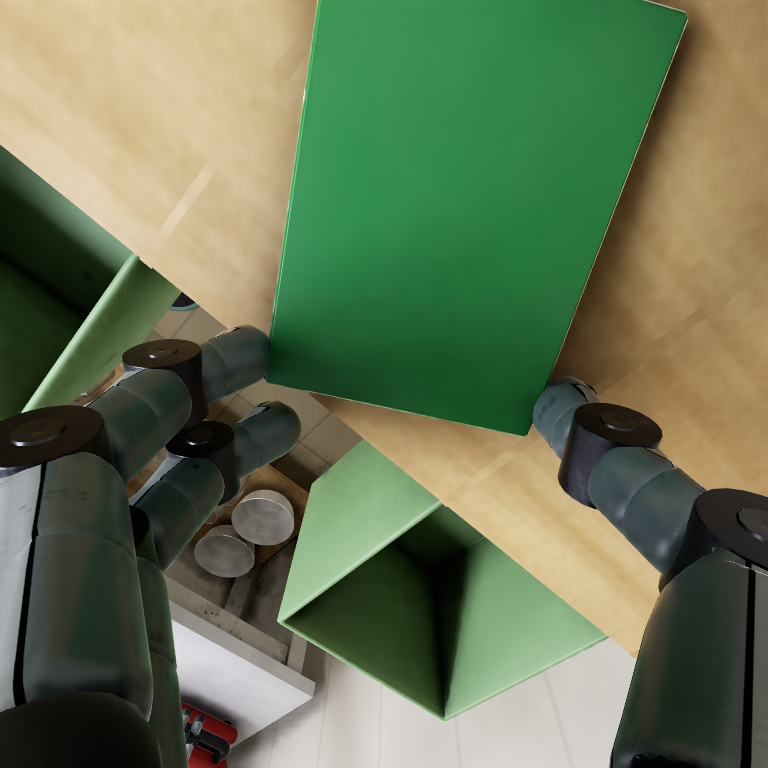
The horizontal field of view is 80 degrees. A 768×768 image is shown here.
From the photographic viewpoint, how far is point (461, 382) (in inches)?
4.77

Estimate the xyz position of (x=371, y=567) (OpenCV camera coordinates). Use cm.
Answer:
(-0.8, 11.5, 28.7)

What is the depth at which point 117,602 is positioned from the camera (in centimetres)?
4.9

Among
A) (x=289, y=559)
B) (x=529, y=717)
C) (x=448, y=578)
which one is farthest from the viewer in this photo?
(x=289, y=559)

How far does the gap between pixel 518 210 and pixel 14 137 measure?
0.13 m

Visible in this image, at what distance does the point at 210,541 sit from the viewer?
5.737 feet

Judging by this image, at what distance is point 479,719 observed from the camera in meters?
0.79

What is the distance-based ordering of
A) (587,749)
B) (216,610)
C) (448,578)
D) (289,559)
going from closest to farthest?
1. (448,578)
2. (587,749)
3. (216,610)
4. (289,559)

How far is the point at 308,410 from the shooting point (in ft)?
5.77

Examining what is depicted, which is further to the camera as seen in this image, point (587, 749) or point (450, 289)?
point (587, 749)

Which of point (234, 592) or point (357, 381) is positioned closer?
point (357, 381)

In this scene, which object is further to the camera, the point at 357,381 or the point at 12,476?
the point at 357,381

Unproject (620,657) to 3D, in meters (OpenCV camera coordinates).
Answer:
(0.358, 0.414, 0.690)

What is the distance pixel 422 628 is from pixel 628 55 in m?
0.29

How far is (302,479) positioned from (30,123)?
1.87 metres

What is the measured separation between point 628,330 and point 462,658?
8.60 inches

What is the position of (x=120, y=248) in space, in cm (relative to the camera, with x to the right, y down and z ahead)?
(-13.5, -6.9, 23.3)

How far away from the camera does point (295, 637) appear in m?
1.21

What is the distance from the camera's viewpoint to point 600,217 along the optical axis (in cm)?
10.6

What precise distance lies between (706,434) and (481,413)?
0.280ft

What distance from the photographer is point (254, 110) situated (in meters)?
0.11

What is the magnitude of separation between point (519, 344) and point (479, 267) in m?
0.02

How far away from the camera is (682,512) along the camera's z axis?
80mm
